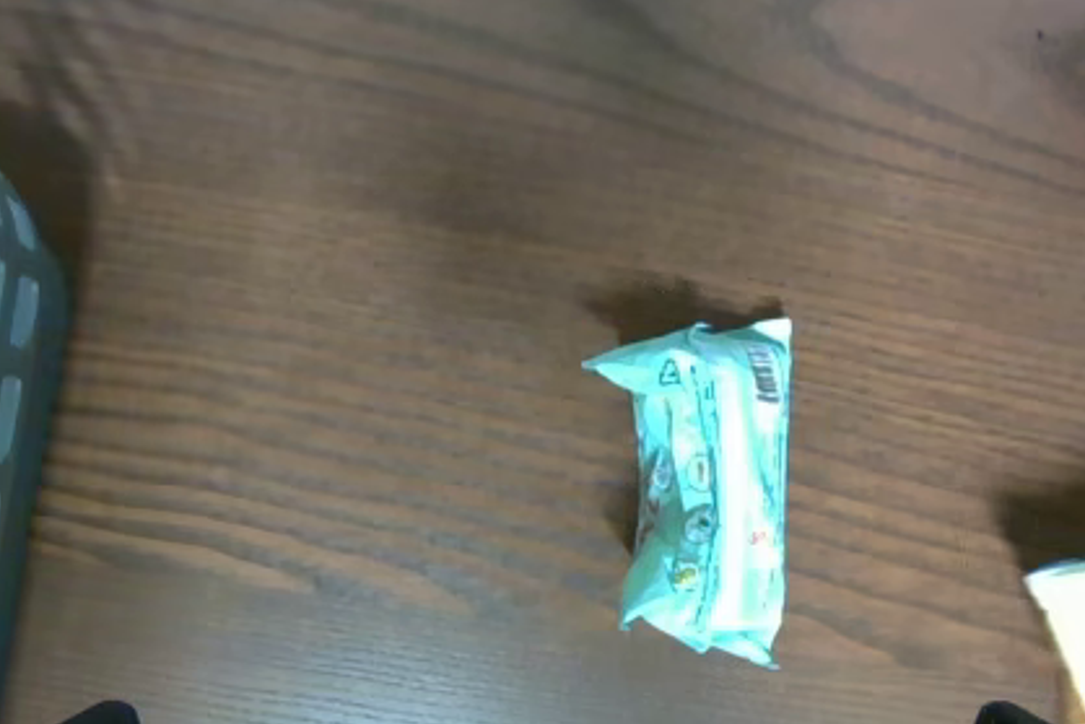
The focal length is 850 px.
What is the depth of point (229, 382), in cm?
31.4
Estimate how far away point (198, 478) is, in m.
0.311
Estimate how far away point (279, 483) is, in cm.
31.3
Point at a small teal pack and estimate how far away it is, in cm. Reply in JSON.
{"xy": [704, 377], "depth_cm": 28.1}
